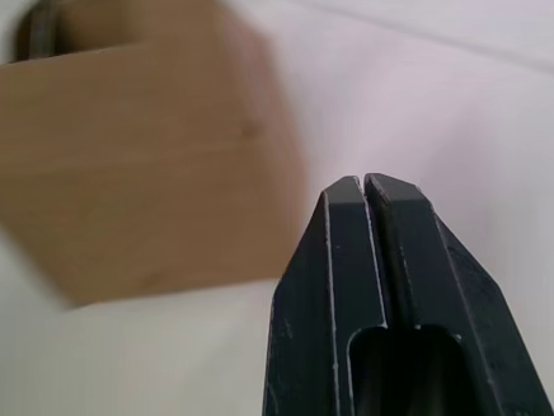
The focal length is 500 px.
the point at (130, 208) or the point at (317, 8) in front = point at (130, 208)
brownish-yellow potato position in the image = Not visible.
